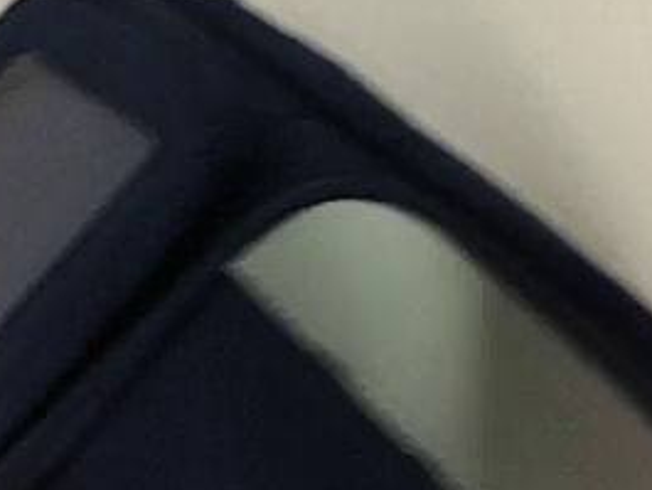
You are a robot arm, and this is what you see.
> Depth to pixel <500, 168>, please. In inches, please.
11.6 inches
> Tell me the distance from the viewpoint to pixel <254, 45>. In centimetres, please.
21.0 centimetres
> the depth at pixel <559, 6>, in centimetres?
31.1 centimetres
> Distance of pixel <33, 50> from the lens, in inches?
9.4 inches
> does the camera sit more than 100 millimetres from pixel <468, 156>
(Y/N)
Y
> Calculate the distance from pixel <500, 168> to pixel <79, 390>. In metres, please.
0.172 metres
